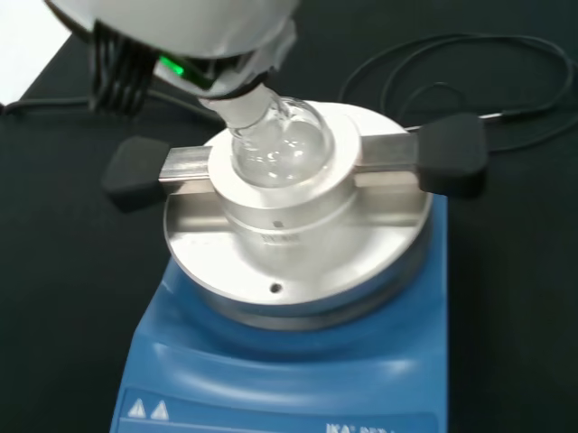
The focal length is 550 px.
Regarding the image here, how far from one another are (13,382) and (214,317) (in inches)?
5.58

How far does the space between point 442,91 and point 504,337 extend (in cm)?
22.7

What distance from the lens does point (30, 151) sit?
1.646ft

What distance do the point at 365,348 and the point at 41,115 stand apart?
1.327 feet

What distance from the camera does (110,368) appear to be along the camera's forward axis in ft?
1.133

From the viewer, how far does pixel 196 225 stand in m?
0.332

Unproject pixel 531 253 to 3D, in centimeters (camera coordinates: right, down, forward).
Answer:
(15.0, 2.2, 34.9)

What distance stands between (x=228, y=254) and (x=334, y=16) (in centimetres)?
34.6

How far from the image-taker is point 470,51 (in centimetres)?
49.0

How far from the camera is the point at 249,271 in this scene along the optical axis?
304 millimetres

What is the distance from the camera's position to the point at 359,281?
0.285 metres

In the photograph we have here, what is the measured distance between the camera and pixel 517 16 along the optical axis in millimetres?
512

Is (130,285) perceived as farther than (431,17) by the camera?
No

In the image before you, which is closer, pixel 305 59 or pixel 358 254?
pixel 358 254

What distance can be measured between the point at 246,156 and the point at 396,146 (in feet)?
0.255

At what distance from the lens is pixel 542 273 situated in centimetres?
33.8

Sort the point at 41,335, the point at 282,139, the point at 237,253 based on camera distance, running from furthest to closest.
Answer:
the point at 41,335, the point at 237,253, the point at 282,139

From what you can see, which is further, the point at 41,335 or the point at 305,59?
the point at 305,59

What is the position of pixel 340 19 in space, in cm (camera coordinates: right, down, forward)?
(5.0, -20.0, 55.8)

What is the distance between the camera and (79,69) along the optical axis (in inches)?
22.81

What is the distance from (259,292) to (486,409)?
0.439 ft

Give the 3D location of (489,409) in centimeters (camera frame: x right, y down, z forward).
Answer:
(10.4, 10.1, 29.2)

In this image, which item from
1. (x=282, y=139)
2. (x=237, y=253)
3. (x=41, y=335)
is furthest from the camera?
(x=41, y=335)
